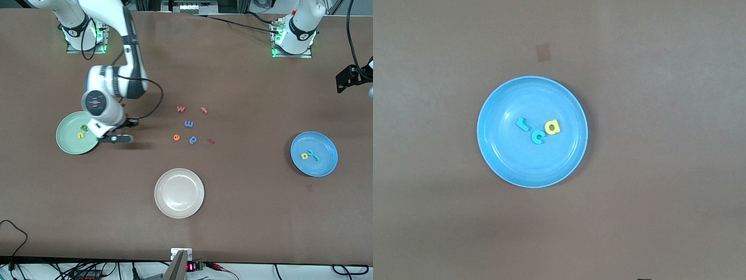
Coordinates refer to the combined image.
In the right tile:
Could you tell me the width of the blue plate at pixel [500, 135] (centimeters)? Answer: Maybe 19.9 cm.
